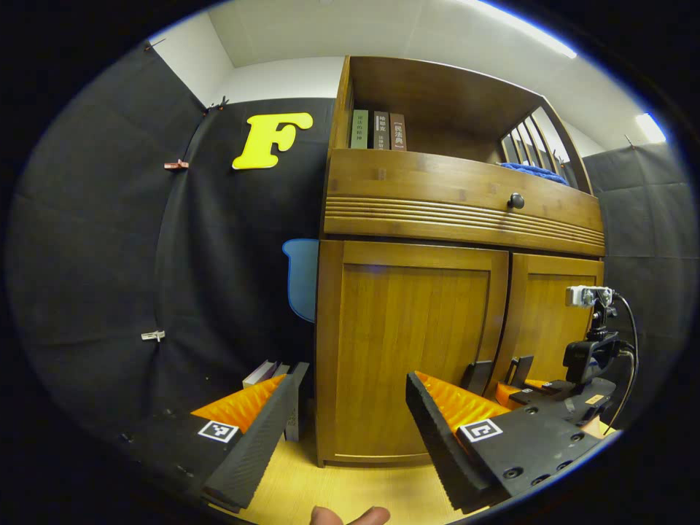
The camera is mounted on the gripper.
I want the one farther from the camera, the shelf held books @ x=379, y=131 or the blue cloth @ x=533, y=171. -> the shelf held books
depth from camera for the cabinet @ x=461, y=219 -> 286 millimetres
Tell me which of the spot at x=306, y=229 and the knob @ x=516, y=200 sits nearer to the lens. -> the knob @ x=516, y=200
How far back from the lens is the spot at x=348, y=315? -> 302 millimetres
